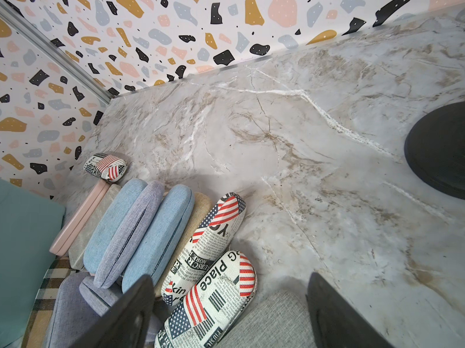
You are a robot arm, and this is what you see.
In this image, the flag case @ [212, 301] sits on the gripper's left.
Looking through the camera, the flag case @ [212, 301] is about 0.233 m away.
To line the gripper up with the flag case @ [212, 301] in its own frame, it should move 0.022 m left and 0.144 m down.
